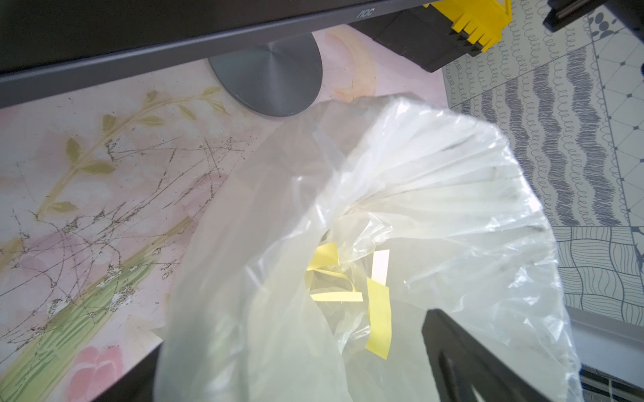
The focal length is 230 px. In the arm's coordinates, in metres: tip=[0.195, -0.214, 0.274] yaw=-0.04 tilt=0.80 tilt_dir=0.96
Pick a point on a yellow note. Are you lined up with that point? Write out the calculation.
Yellow note: pixel (379, 342)
Going straight down, the gripper lands at: (230, 267)
Gap right in the image ≈ 0.120 m
Gap up in the image ≈ -0.060 m
Image right, in the arm's axes = (cos(yaw), sin(yaw)) = (cos(-0.04), sin(-0.04)) = (0.999, -0.040)
Image up, in the arm's axes = (-sin(yaw), cos(yaw)) = (0.040, 0.999)
Move = gap right × image right + gap up × image up = 0.120 × (0.999, -0.040) + (-0.060) × (0.040, 0.999) = (0.117, -0.065) m
Target = tip + move = (0.195, -0.214) + (0.117, -0.065) = (0.312, -0.279) m
Length of the move = √(0.117² + (-0.065)²) = 0.134 m
Lined up (within 0.02 m)? 0.134 ≥ 0.02, so no
